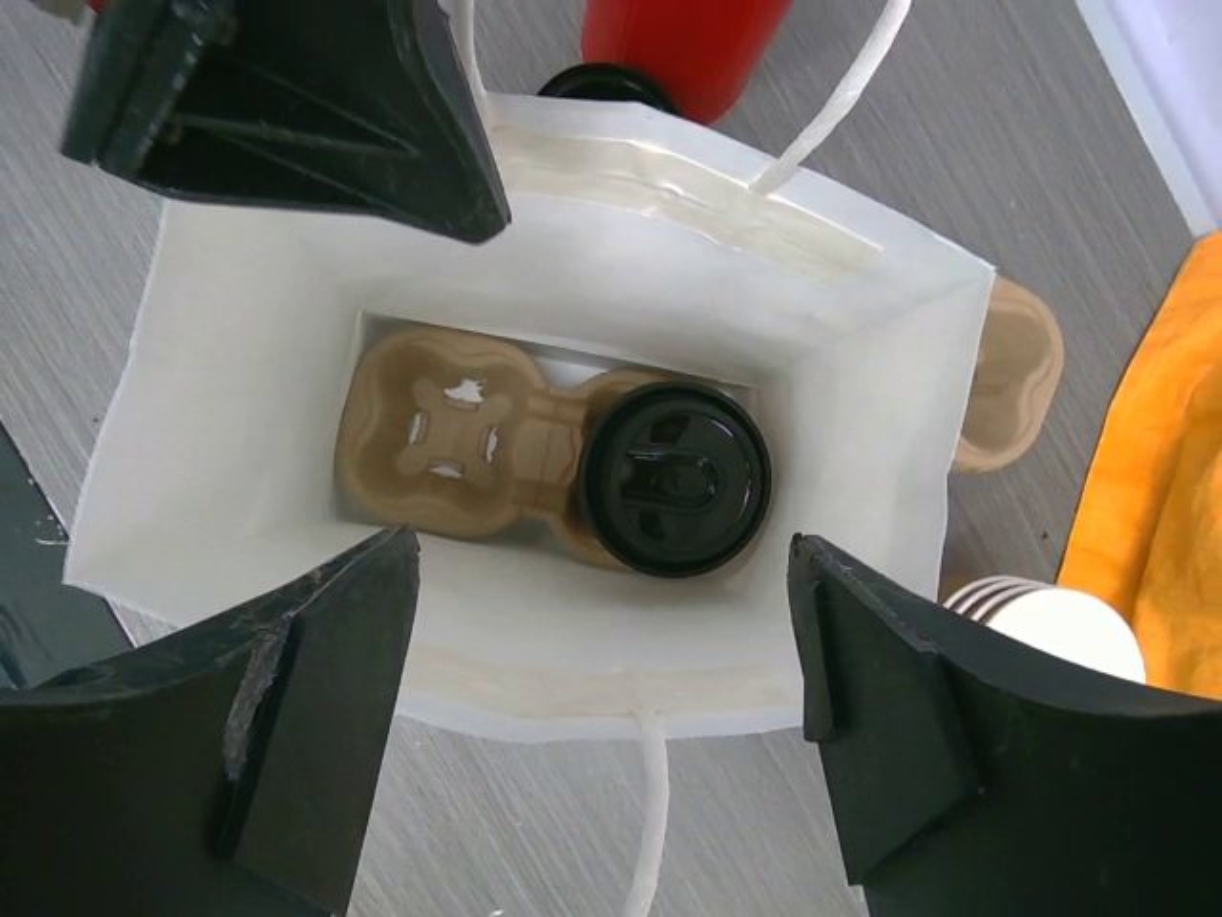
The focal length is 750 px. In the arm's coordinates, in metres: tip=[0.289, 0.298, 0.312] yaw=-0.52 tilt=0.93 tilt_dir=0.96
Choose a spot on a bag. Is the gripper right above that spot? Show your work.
Bag: pixel (663, 247)
Where the gripper would land: (549, 515)
Error right in the image ≈ 0.031 m
Error up in the image ≈ 0.094 m
Image right, in the arm's axes = (cos(yaw), sin(yaw)) = (cos(-0.52), sin(-0.52)) = (0.868, -0.497)
Image up, in the arm's axes = (-sin(yaw), cos(yaw)) = (0.497, 0.868)
Move = error right × image right + error up × image up = 0.031 × (0.868, -0.497) + 0.094 × (0.497, 0.868) = (0.074, 0.066) m
Target = tip + move = (0.289, 0.298) + (0.074, 0.066) = (0.363, 0.364) m
Length of the move = √(0.074² + 0.066²) = 0.099 m
Lined up (within 0.02 m)? 0.099 ≥ 0.02, so no
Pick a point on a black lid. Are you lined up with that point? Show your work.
Black lid: pixel (676, 472)
Where the gripper would land: (549, 515)
Error right in the image ≈ 0.053 m
Error up in the image ≈ 0.021 m
Image right, in the arm's axes = (cos(yaw), sin(yaw)) = (cos(-0.52), sin(-0.52)) = (0.868, -0.497)
Image up, in the arm's axes = (-sin(yaw), cos(yaw)) = (0.497, 0.868)
Move = error right × image right + error up × image up = 0.053 × (0.868, -0.497) + 0.021 × (0.497, 0.868) = (0.056, -0.008) m
Target = tip + move = (0.289, 0.298) + (0.056, -0.008) = (0.345, 0.290) m
Length of the move = √(0.056² + (-0.008)²) = 0.057 m
Lined up (within 0.02 m)? 0.057 ≥ 0.02, so no
